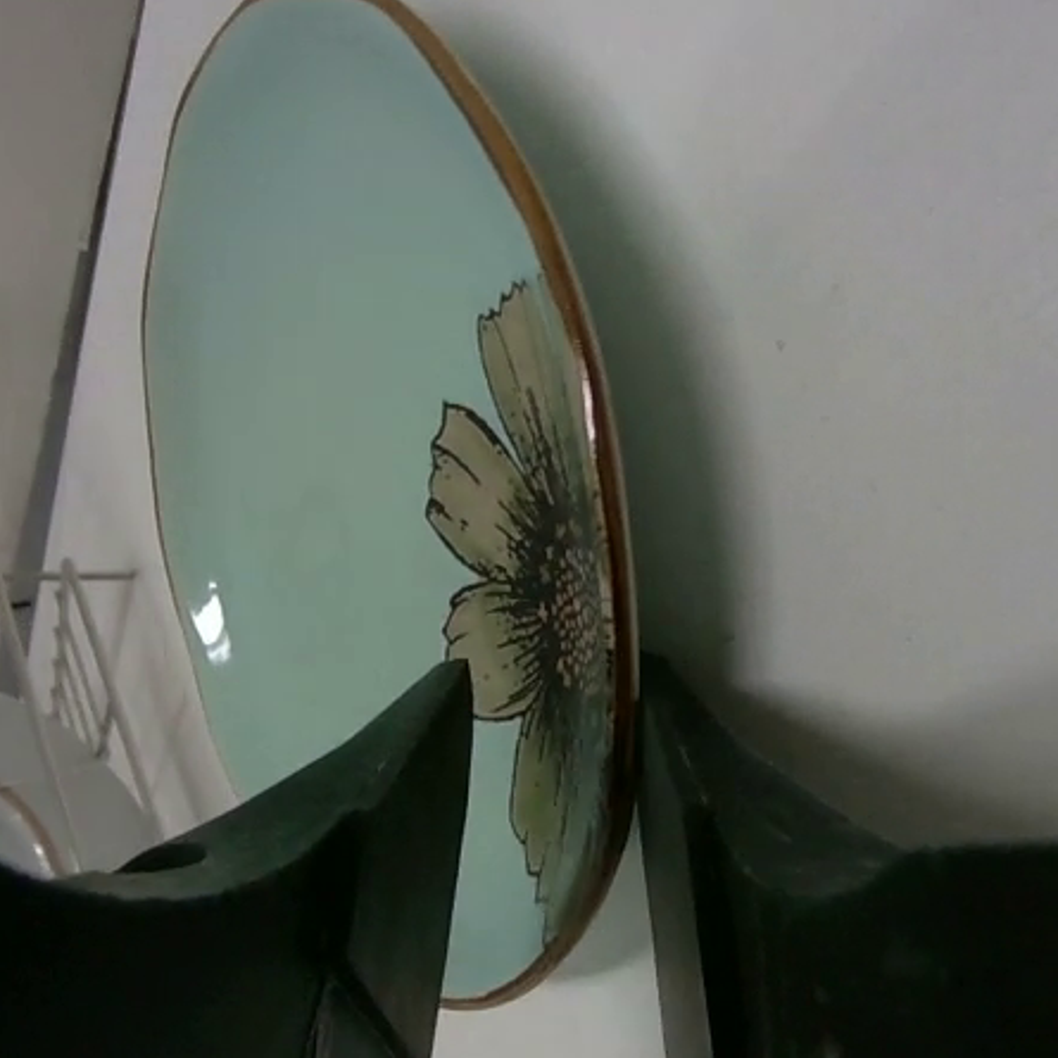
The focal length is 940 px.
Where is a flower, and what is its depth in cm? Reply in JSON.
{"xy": [517, 512], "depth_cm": 15.4}
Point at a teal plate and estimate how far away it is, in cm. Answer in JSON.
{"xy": [388, 500], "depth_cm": 18.9}
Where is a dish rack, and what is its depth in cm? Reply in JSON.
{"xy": [72, 697], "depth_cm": 58.6}
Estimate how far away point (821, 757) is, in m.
0.127
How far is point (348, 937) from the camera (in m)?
0.067
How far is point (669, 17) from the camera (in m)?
0.126
